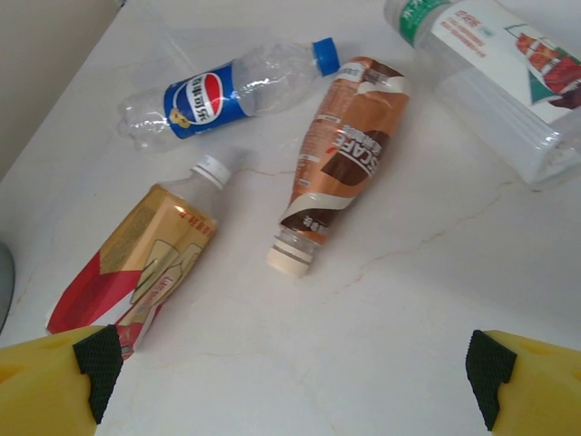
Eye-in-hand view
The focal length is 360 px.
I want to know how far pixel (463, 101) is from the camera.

About 0.245 metres

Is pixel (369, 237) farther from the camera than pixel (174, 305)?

No

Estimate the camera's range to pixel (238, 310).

About 0.283 metres

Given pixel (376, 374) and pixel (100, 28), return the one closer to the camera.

Pixel (376, 374)

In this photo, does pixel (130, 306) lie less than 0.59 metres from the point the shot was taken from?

Yes

